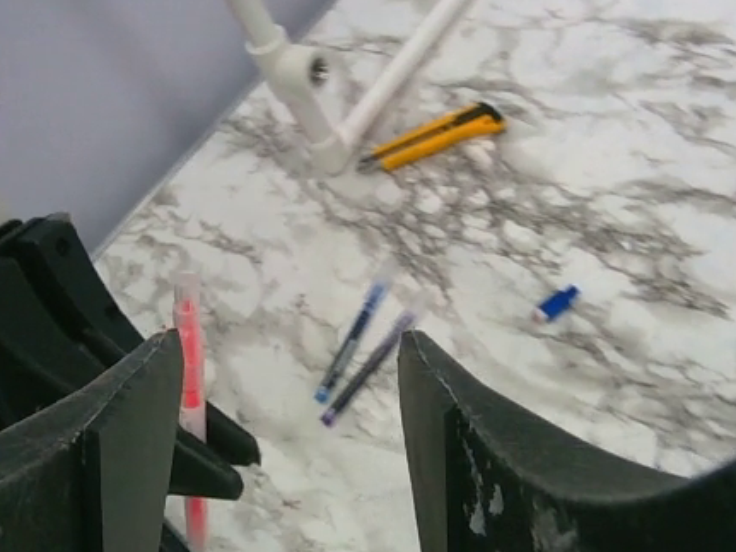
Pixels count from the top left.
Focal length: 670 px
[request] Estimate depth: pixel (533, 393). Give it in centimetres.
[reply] Roughly 51.1 cm from the viewpoint.
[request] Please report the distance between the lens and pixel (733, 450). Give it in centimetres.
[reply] Approximately 45.7 cm.
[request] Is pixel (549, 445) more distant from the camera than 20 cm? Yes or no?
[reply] No.
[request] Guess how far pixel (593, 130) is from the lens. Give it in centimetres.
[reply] Its depth is about 61.7 cm.
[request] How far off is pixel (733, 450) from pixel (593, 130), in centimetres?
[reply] About 29.5 cm apart.
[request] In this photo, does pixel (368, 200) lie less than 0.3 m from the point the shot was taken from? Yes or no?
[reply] No.
